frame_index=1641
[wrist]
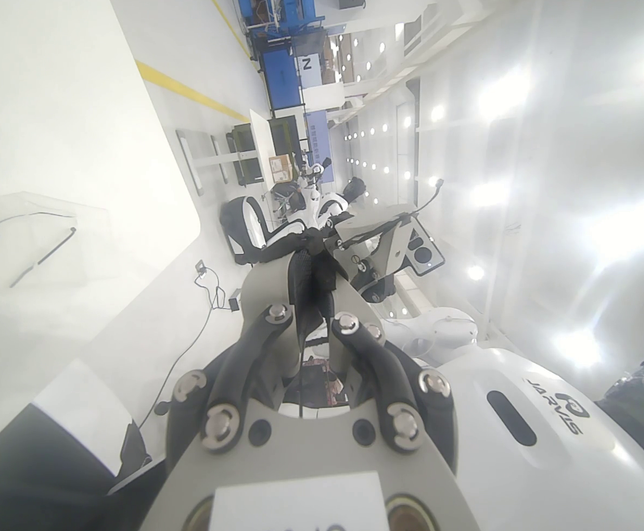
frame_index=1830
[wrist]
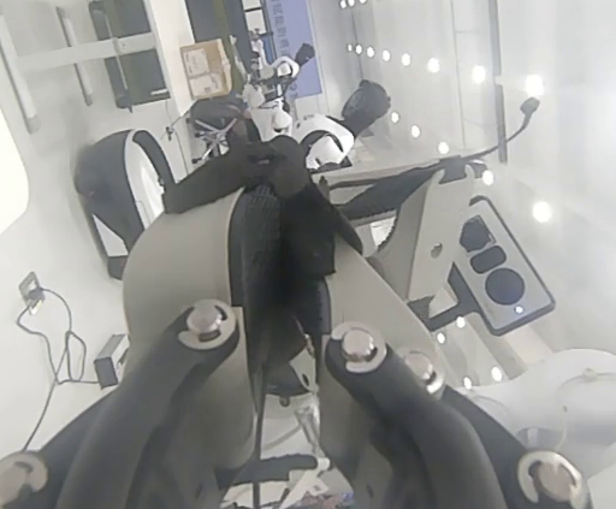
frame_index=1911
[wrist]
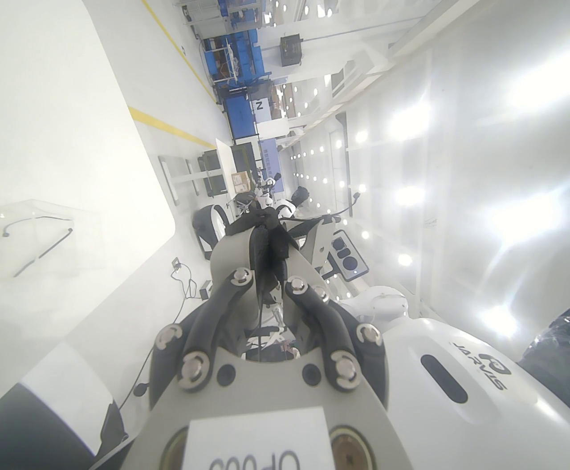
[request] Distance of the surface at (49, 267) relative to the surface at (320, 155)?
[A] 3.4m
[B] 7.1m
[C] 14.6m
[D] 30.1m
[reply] [B] 7.1m
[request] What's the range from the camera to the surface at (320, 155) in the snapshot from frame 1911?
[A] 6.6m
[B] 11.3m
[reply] [A] 6.6m
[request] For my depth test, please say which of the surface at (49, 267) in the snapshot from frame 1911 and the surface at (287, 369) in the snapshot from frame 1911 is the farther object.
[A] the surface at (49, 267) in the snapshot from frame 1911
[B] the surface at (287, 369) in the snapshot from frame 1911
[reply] [A] the surface at (49, 267) in the snapshot from frame 1911
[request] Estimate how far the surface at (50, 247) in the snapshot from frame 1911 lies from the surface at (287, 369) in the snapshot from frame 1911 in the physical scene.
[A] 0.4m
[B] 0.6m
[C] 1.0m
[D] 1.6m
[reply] [A] 0.4m
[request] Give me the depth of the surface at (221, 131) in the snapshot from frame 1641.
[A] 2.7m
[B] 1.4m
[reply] [A] 2.7m
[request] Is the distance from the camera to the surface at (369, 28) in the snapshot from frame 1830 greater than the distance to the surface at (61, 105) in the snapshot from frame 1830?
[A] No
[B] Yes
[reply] [B] Yes
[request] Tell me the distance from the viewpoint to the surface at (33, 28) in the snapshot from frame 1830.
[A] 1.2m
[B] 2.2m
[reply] [B] 2.2m
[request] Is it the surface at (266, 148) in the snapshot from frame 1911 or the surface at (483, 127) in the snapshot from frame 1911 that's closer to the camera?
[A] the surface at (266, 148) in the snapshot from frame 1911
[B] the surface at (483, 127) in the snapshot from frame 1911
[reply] [B] the surface at (483, 127) in the snapshot from frame 1911
